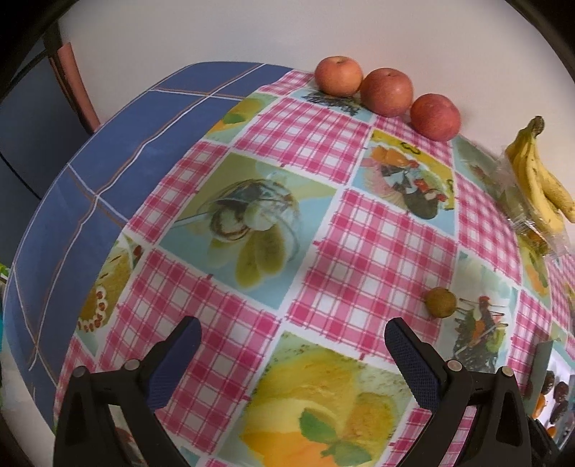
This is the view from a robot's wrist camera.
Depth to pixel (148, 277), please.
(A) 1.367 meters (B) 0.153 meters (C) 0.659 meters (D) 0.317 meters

B

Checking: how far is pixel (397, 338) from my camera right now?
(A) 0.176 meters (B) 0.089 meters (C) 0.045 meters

B

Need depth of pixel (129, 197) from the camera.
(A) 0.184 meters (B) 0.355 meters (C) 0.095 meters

A

